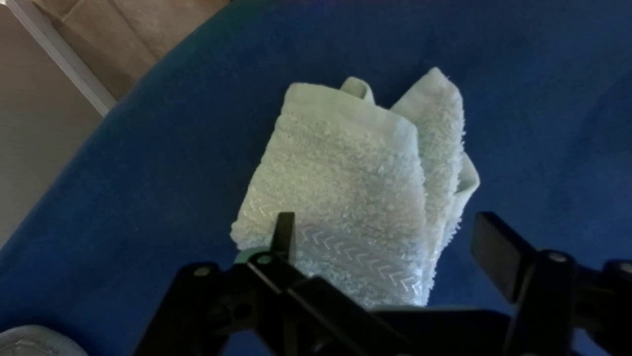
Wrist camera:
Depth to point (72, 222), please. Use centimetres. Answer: ~20.4 centimetres
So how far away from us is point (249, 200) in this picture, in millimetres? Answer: ~177 millimetres
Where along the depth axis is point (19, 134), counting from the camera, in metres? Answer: ~1.062 metres
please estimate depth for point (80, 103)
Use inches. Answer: ~40.6 inches
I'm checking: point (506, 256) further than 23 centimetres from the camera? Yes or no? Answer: No
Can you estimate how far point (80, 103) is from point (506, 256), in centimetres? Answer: ~119.3 centimetres
